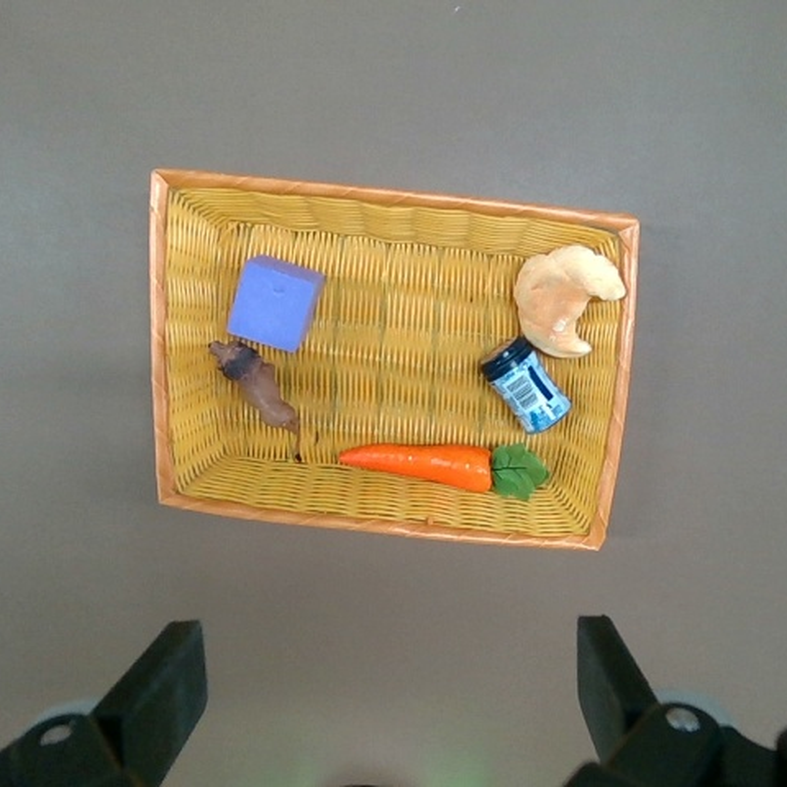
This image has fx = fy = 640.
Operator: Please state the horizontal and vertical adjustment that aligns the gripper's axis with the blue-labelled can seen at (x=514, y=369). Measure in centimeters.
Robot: 8.1 centimeters to the right and 3.8 centimeters up
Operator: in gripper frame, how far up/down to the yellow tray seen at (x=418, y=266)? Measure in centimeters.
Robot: 12.7 centimeters up
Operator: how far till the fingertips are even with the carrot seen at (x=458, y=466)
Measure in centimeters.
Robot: around 39.0 centimeters
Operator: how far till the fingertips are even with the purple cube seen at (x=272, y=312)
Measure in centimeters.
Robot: around 35.9 centimeters
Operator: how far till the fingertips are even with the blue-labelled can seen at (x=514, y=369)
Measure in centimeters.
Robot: around 37.9 centimeters
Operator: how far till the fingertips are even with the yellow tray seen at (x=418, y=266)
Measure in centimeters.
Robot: around 41.5 centimeters
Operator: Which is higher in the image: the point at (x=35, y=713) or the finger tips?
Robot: the finger tips
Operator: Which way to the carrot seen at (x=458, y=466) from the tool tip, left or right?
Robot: right
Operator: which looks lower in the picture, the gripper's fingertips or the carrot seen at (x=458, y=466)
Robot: the gripper's fingertips
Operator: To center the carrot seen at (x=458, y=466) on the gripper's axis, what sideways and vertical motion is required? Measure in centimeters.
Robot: 3.5 centimeters to the right and 4.7 centimeters down
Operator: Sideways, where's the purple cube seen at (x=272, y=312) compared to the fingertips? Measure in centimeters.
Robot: 11.6 centimeters to the left
